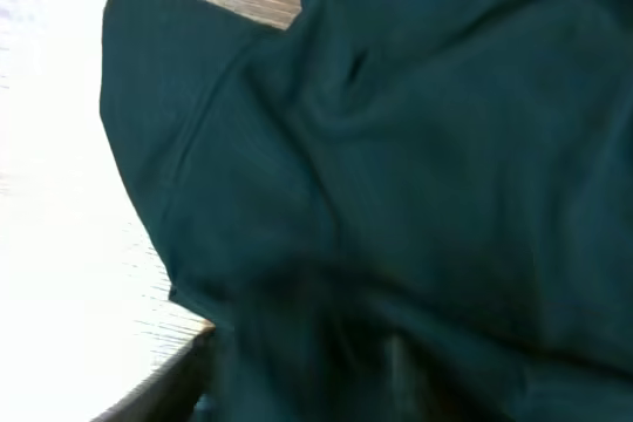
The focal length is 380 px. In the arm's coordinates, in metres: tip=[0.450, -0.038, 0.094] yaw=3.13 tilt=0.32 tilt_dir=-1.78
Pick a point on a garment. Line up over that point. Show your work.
Garment: pixel (401, 163)
Going straight down, the gripper lands at: (295, 255)
Error right in the picture ≈ 0.051 m
Error up in the picture ≈ 0.045 m
Picture right, in the arm's axes = (cos(yaw), sin(yaw)) = (cos(3.13), sin(3.13)) = (-1.000, 0.012)
Picture up, in the arm's axes = (-sin(yaw), cos(yaw)) = (-0.012, -1.000)
Move = error right · picture right + error up · picture up = 0.051 · (-1.000, 0.012) + 0.045 · (-0.012, -1.000) = (-0.052, -0.044) m
Target = tip + move = (0.450, -0.038) + (-0.052, -0.044) = (0.398, -0.082) m
Length of the move = √((-0.052)² + (-0.044)²) = 0.068 m
Lined up already (within 0.02 m)? 0.068 ≥ 0.02, so no
